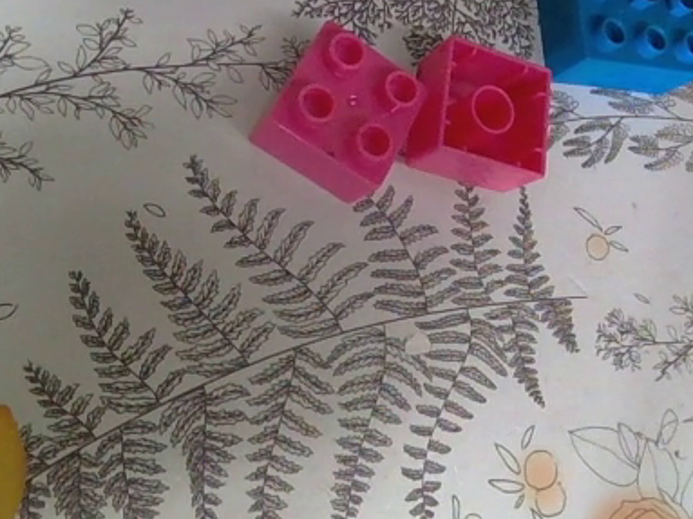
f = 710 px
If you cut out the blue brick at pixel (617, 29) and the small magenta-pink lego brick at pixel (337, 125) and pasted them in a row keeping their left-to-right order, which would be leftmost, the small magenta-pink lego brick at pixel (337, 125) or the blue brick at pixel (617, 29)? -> the small magenta-pink lego brick
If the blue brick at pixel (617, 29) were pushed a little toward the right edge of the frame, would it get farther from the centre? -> yes
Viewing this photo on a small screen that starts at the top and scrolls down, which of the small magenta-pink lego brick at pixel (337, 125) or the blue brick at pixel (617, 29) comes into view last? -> the small magenta-pink lego brick
